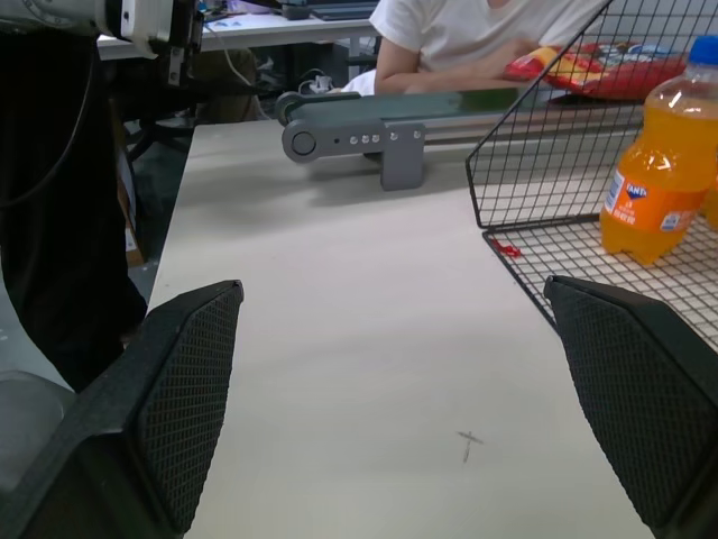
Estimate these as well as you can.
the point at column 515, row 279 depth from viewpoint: 0.346 m
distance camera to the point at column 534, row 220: 0.413 m
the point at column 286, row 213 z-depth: 0.433 m
